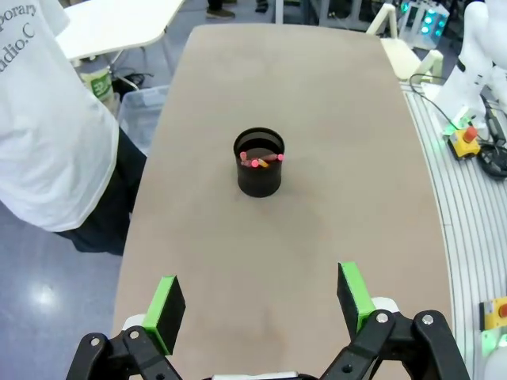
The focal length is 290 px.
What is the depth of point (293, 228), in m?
0.495
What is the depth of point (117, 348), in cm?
9.8
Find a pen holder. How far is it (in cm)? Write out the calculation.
Position in the image: (259, 180)
Edge pixels: (258, 127), (258, 196)
Size in pixels = 196 − 127 = 69 px
Actual size ≈ 12.1 cm
Depth = focal length × actual size ÷ size in pixels = 290 × 12.1 ÷ 69 = 50.9 cm
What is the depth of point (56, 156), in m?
0.485
